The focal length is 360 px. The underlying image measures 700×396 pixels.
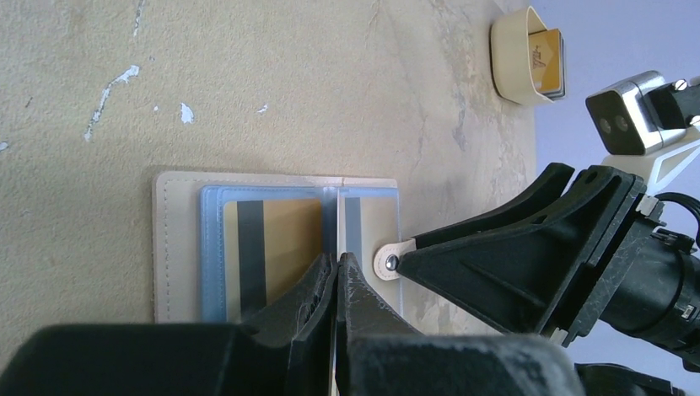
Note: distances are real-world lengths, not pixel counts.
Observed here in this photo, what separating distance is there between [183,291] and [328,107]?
11.7 cm

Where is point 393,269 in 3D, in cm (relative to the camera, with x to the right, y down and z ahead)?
(2.6, 4.3, 21.8)

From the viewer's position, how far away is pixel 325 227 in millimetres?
190

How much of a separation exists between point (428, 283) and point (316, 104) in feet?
0.383

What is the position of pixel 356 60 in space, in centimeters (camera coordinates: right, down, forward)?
(0.4, -8.3, 21.9)

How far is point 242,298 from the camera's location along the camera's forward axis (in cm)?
14.9

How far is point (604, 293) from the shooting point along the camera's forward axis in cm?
17.9

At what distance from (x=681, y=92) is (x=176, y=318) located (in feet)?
0.832

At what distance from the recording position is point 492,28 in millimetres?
430

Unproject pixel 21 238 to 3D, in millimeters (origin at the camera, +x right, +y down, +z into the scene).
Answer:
(-89, 11, 99)

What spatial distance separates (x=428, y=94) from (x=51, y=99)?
0.248 m

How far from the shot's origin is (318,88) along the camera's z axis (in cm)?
19.3

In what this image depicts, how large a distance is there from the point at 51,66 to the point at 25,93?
11 mm

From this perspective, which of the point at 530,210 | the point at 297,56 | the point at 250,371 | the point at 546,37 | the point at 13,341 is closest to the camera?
the point at 250,371

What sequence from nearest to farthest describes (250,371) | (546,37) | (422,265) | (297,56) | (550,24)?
(250,371) → (297,56) → (422,265) → (546,37) → (550,24)

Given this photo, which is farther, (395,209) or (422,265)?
(395,209)

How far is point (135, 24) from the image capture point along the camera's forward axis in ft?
0.402

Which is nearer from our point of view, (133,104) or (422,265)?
(133,104)

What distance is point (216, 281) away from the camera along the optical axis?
5.51 inches

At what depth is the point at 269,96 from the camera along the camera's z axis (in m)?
0.166

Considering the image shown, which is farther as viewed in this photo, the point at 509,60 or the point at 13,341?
the point at 509,60

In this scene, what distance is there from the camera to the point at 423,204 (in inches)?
11.14

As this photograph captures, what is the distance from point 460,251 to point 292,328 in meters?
0.144
